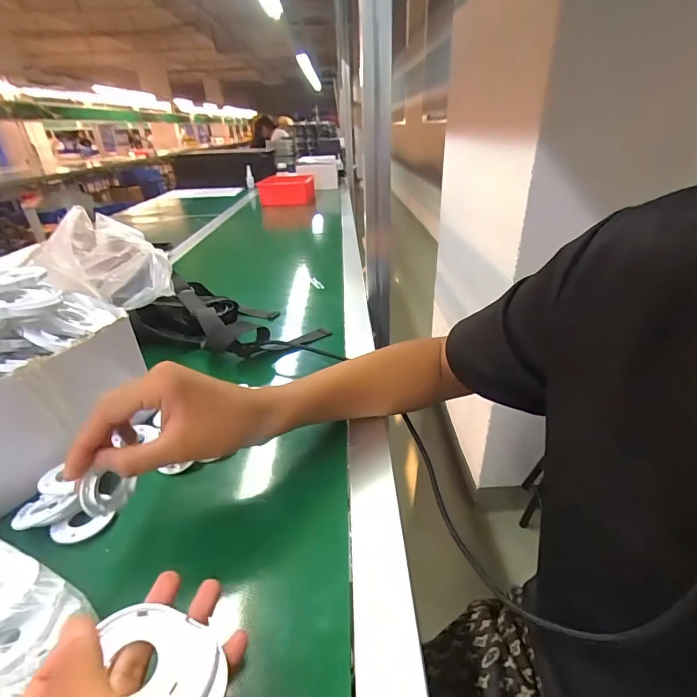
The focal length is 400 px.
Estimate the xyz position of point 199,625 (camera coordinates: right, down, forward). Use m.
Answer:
(-0.076, 0.142, 0.205)

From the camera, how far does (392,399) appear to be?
0.398 metres

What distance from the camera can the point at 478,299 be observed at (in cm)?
187.1

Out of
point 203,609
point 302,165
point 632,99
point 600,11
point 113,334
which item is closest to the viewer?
point 203,609

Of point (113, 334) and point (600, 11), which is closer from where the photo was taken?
point (113, 334)

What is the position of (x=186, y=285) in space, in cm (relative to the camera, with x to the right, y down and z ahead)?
(-25.8, -10.0, 63.6)

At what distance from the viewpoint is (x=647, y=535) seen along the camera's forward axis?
0.876ft

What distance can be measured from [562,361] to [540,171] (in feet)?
2.232

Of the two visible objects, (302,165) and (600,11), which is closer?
(600,11)

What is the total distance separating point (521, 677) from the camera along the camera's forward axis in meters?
0.328

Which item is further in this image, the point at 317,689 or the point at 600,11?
the point at 600,11

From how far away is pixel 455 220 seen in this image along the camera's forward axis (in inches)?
65.30

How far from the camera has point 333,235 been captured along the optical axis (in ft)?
5.976

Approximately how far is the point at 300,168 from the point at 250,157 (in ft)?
0.962

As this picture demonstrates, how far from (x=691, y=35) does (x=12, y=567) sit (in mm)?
1112

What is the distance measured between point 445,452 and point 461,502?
18.1cm

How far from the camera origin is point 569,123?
2.496 ft

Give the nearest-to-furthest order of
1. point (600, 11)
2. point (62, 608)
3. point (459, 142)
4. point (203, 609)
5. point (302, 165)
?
point (203, 609) → point (62, 608) → point (600, 11) → point (459, 142) → point (302, 165)

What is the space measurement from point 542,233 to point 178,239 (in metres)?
1.433

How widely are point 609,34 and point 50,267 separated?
0.916m

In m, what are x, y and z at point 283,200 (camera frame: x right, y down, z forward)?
(-0.266, -0.601, 1.631)

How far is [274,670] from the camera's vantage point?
225mm

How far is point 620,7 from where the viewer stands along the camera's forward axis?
64.1 centimetres
